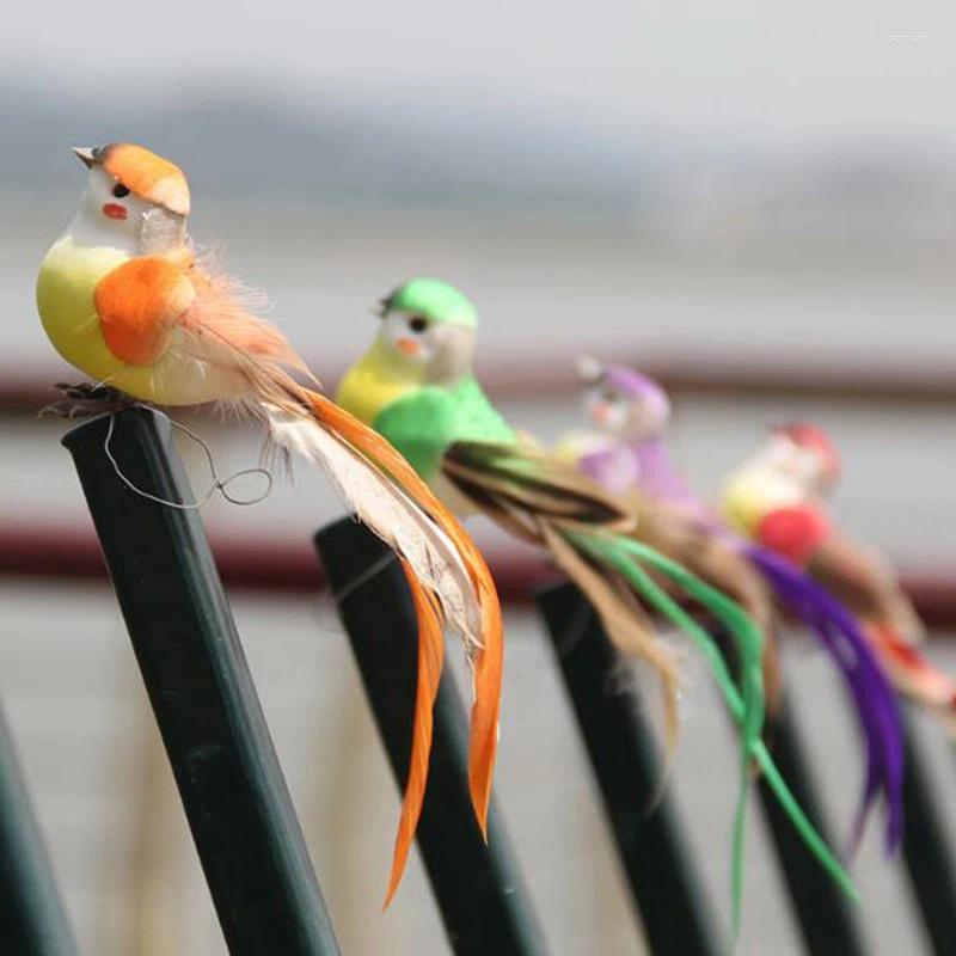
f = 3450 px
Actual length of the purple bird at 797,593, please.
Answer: 16.5 cm
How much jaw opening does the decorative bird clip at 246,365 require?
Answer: 4.7 cm
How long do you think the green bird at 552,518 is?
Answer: 19.5 cm
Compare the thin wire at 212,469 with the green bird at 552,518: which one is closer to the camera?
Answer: The thin wire
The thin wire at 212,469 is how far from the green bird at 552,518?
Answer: 18.2 cm
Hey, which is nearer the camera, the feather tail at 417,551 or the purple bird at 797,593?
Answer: The feather tail
